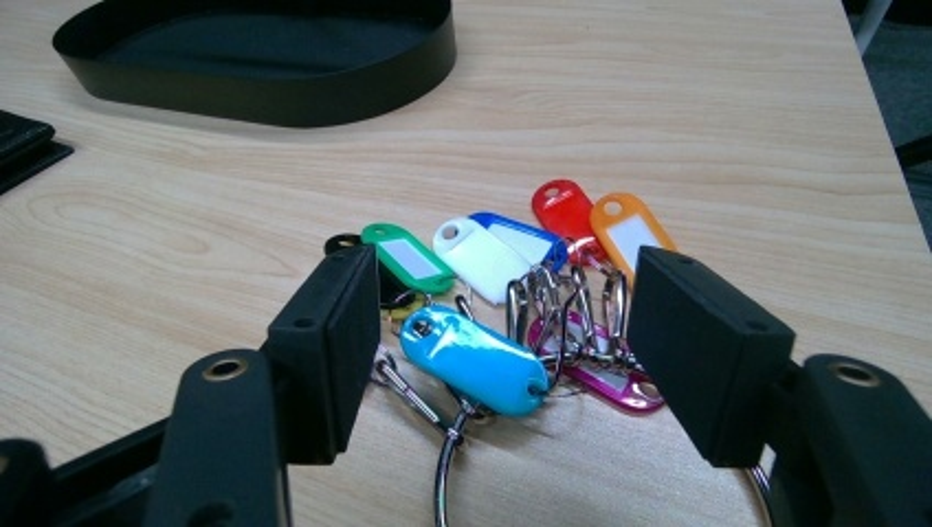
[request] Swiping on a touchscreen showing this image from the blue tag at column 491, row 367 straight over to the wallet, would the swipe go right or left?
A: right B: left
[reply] B: left
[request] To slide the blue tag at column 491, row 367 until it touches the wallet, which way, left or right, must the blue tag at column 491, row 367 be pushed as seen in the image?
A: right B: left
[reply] B: left
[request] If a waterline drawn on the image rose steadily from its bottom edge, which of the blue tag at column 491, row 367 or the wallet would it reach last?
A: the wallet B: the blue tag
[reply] A: the wallet
